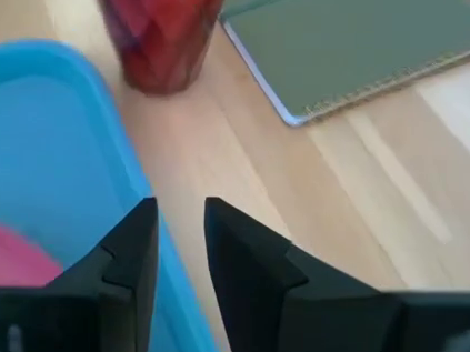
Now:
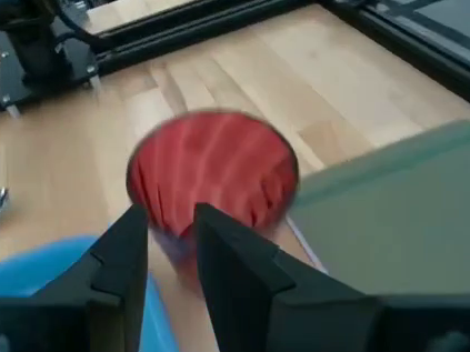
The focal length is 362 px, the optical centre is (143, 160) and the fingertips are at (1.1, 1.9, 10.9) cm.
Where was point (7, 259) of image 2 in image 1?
out of view
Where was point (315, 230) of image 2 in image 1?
[254, 39]
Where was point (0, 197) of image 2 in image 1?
out of view
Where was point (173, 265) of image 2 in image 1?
[120, 57]
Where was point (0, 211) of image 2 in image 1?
out of view
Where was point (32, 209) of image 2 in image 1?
out of view
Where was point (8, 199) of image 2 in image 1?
out of view
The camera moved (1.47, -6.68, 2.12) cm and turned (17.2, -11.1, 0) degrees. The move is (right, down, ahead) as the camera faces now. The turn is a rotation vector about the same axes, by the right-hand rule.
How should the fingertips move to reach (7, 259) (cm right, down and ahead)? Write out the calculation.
Same point in image 1: out of view, so can't triangulate
Depth ≈ 29.0 cm
Right of the camera = (x - centre x) × depth / focal length = (7 - 143) × 29.0 / 362 = -10.9 cm
Down from the camera = (y - centre y) × depth / focal length = (259 - 160) × 29.0 / 362 = 7.9 cm
From the fingertips = (right, down, depth) - fingertips = (-10.9, 7.9, 29.0) - (1.1, 1.9, 10.9) = (-12.0, 6.0, 18.1) cm
Would the fingertips close on that exact spot? no
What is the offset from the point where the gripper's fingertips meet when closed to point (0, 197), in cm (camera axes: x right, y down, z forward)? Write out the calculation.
Same point in image 1: out of view, so can't triangulate
Depth ≈ 33.3 cm
Right of the camera = (x - centre x) × depth / focal length = (0 - 143) × 33.3 / 362 = -13.2 cm
Down from the camera = (y - centre y) × depth / focal length = (197 - 160) × 33.3 / 362 = 3.4 cm
From the fingertips = (right, down, depth) - fingertips = (-13.2, 3.4, 33.3) - (1.1, 1.9, 10.9) = (-14.3, 1.5, 22.4) cm
Would the fingertips close on that exact spot? no
